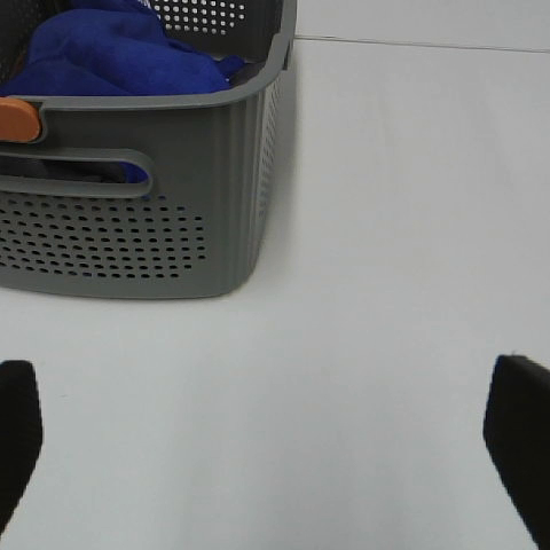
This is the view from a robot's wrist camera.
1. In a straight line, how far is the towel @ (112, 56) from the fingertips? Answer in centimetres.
Roughly 41.8 cm
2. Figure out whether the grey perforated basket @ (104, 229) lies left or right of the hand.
Left
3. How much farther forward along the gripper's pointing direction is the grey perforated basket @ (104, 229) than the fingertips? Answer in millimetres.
Roughly 245 mm
